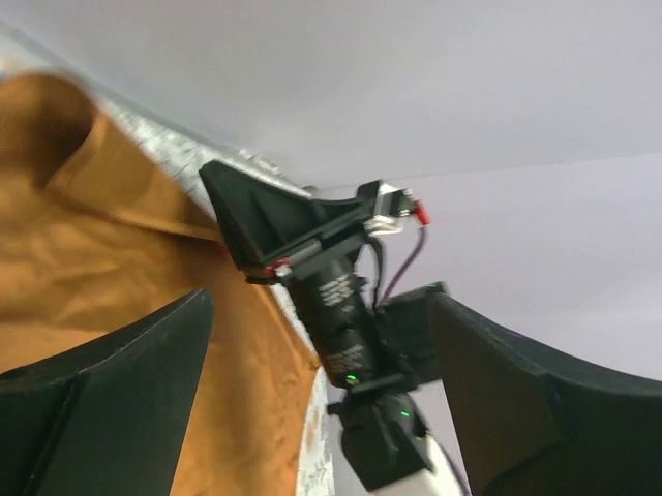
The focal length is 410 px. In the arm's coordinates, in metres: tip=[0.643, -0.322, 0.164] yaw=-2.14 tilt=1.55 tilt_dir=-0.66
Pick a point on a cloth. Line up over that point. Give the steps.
Cloth: pixel (104, 242)
Where the gripper would land: (24, 331)
Error right in the image: about 0.019 m
Error up in the image: about 0.062 m
Image right, in the arm's axes = (cos(yaw), sin(yaw)) = (cos(-2.14), sin(-2.14)) = (-0.539, -0.842)
Image up, in the arm's axes = (-sin(yaw), cos(yaw)) = (0.842, -0.539)
Move = error right * image right + error up * image up = 0.019 * (-0.539, -0.842) + 0.062 * (0.842, -0.539) = (0.042, -0.049) m
Goal = tip + move = (0.643, -0.322) + (0.042, -0.049) = (0.685, -0.371) m
Length of the move = sqrt(0.042^2 + (-0.049)^2) = 0.065 m
Lined up already (within 0.02 m)? 0.065 >= 0.02, so no
